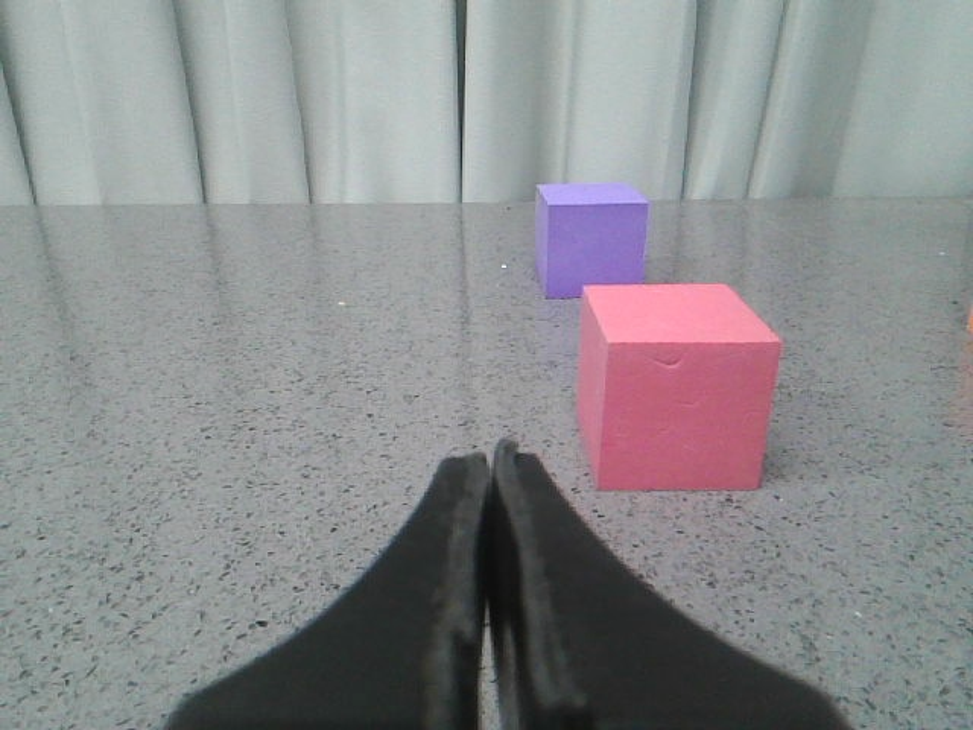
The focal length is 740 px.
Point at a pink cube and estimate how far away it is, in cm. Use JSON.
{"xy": [677, 365], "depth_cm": 25.3}
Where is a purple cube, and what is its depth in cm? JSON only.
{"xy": [589, 227], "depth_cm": 44.7}
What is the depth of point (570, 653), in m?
0.07
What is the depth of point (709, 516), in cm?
26.0
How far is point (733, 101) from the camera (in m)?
0.68
